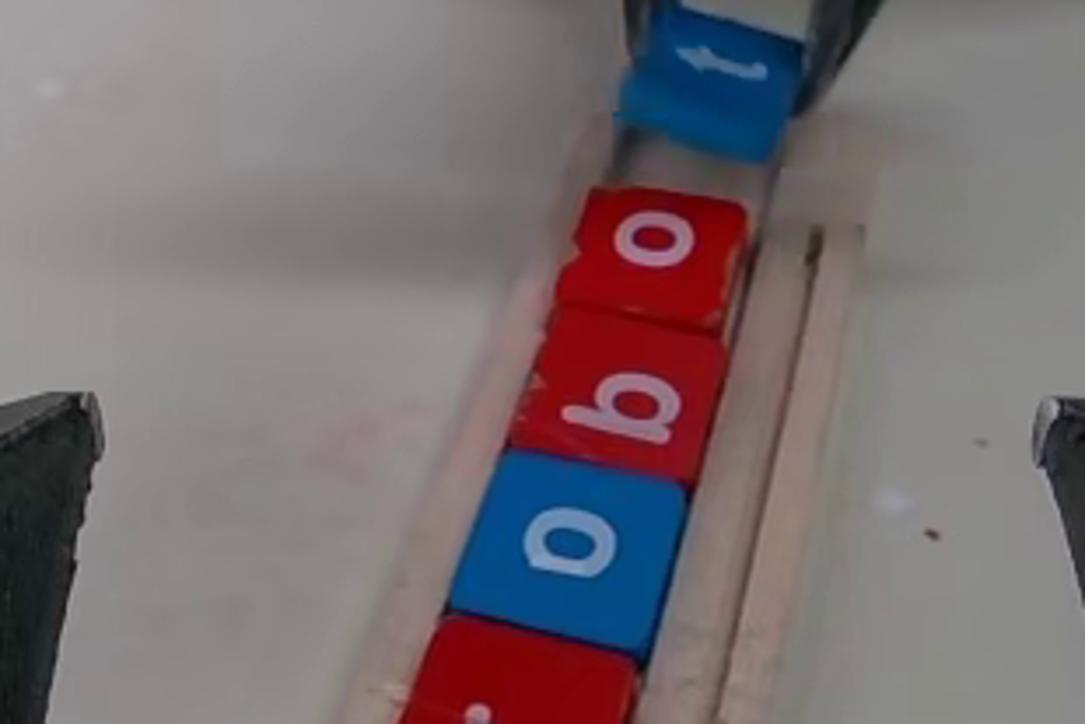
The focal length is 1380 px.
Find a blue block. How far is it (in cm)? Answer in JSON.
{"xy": [572, 547], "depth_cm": 21.3}
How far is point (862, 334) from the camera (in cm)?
24.4
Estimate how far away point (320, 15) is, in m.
0.312
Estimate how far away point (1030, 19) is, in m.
0.294
